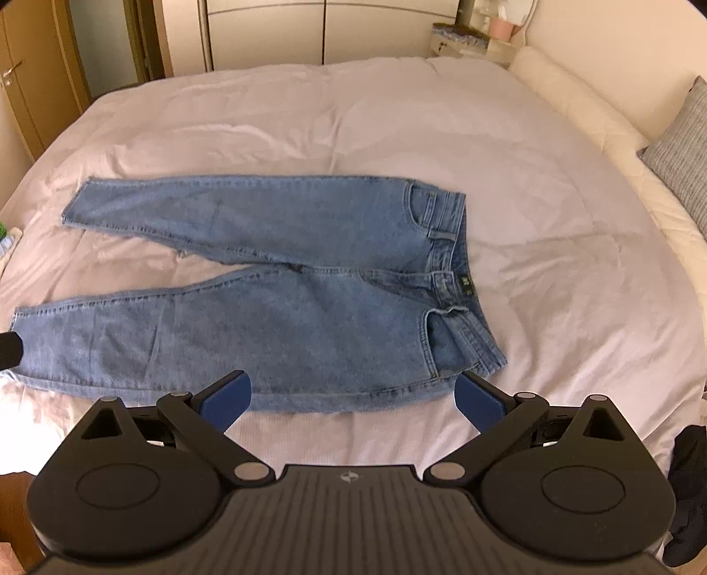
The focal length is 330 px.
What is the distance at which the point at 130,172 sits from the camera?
69.1cm

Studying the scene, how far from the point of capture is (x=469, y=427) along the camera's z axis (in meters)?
0.426

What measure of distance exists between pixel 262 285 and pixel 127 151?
67.3 cm

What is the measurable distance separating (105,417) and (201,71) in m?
2.516

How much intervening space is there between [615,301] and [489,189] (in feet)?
1.160

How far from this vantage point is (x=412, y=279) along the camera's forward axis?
565 mm

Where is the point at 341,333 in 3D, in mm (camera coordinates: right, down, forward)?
(-18, 47, 482)

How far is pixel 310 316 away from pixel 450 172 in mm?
430

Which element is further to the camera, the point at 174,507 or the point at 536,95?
the point at 536,95

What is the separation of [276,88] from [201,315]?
92.3 cm

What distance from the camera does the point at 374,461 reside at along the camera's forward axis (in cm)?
40.5

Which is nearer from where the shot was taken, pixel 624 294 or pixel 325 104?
pixel 624 294

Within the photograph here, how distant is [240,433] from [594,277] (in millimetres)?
683

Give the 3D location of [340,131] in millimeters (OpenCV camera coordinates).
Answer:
(-35, -443, 782)

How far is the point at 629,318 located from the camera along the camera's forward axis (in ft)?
1.519

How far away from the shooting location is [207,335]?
47.0 cm

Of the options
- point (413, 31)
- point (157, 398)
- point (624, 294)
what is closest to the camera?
point (157, 398)

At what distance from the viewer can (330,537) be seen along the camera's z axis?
0.137 ft

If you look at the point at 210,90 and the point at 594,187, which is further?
the point at 210,90

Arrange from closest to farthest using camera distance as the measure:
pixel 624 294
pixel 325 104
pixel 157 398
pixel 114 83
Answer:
pixel 157 398 < pixel 624 294 < pixel 325 104 < pixel 114 83

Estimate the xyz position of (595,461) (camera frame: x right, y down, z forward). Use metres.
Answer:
(0.052, 0.034, 0.050)

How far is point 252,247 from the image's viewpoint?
23.59 inches

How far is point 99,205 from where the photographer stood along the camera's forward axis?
0.640 metres
